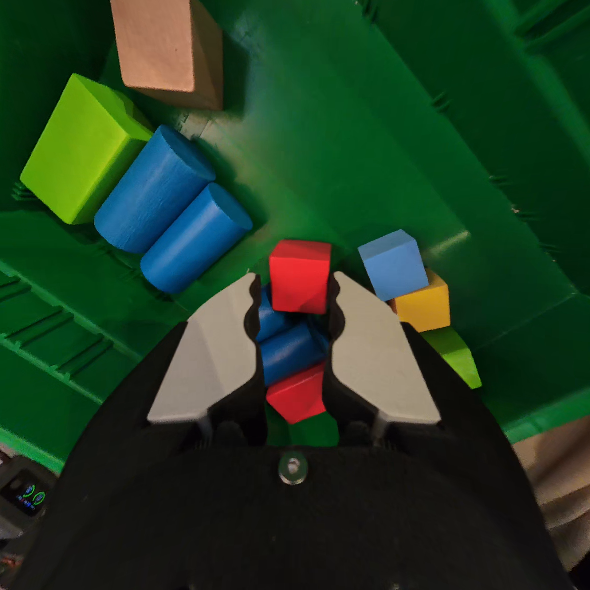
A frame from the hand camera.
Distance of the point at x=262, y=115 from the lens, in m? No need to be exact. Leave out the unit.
0.12
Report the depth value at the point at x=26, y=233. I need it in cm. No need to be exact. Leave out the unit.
14
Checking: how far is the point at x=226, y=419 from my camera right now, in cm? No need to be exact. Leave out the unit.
7
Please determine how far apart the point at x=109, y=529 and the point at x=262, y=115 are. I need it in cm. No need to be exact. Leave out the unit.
15
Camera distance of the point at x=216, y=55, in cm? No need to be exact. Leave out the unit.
11
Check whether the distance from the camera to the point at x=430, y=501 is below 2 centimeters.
No.
